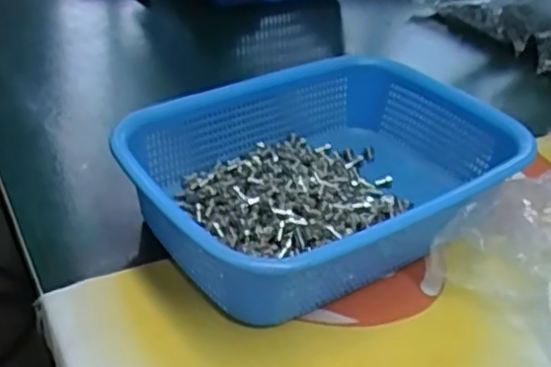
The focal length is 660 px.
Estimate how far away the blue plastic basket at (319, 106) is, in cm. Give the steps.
Edges: (180, 270), (505, 113)
Real size: about 27.3 cm
Size in the image = sqrt((505 - 180)^2 + (270 - 113)^2) = 361 px
Distance from the camera = focal length * real size / size in the image = 660 * 27.3 / 361 = 49.9 cm
